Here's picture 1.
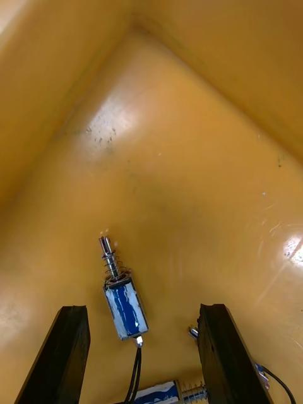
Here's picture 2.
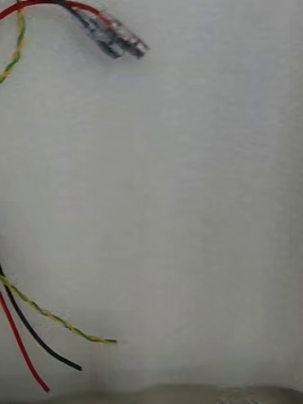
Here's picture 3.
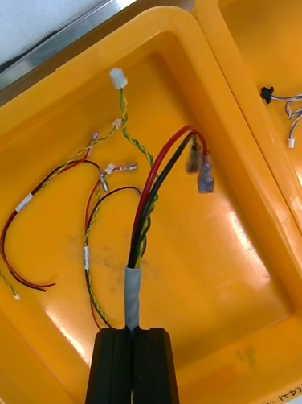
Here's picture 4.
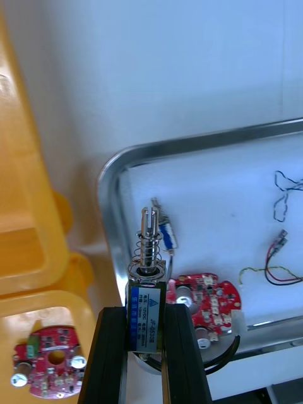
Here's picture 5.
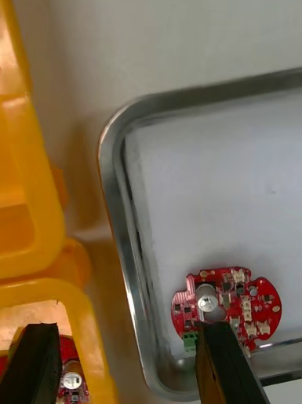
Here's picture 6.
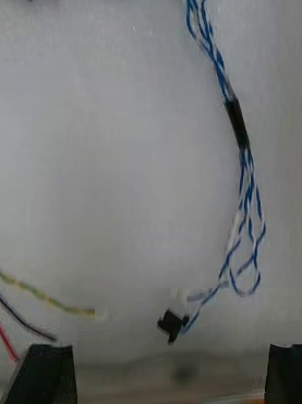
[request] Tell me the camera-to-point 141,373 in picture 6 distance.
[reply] about 8 inches
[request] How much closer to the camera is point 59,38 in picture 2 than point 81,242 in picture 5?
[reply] 3 inches
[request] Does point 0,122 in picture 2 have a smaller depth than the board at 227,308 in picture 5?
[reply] yes
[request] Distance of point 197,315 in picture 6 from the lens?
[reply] about 8 inches
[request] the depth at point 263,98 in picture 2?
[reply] about 7 inches
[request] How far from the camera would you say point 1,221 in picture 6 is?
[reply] about 7 inches
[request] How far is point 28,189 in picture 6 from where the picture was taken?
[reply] about 7 inches
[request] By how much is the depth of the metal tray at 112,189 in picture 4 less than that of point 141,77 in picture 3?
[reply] 2 inches
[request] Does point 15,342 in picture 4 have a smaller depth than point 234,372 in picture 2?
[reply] no
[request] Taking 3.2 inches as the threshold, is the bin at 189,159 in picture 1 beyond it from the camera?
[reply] yes
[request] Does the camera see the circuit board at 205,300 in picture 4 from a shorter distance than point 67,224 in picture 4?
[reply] no
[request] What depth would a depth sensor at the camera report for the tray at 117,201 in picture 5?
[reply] about 8 inches
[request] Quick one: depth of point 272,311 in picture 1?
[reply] about 6 inches
